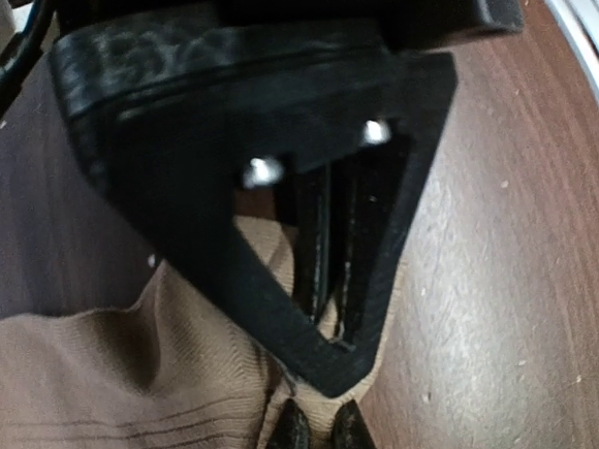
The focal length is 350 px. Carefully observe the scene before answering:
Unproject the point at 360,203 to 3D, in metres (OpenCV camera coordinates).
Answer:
(0.013, -0.004, 0.071)

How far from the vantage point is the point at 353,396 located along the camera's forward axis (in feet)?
0.288

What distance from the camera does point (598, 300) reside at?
10.2 cm

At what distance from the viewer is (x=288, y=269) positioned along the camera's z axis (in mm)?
95

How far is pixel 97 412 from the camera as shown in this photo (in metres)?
0.097

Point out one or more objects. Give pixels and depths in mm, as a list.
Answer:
- tan-brown ribbed sock (113, 391): 97 mm

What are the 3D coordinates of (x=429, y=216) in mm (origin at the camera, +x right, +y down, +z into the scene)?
(43, -3, 109)

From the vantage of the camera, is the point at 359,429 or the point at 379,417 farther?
the point at 379,417

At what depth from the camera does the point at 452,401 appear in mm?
99

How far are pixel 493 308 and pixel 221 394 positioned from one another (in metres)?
0.093

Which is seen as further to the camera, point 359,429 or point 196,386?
point 196,386

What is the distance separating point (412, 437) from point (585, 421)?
8.2 centimetres

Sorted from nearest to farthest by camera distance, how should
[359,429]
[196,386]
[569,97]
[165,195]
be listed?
1. [165,195]
2. [359,429]
3. [196,386]
4. [569,97]

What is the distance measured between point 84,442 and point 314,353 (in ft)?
0.334

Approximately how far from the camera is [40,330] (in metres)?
0.101

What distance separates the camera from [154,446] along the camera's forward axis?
0.094 m

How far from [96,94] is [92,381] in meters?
0.107

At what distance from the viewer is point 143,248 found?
10.9 centimetres
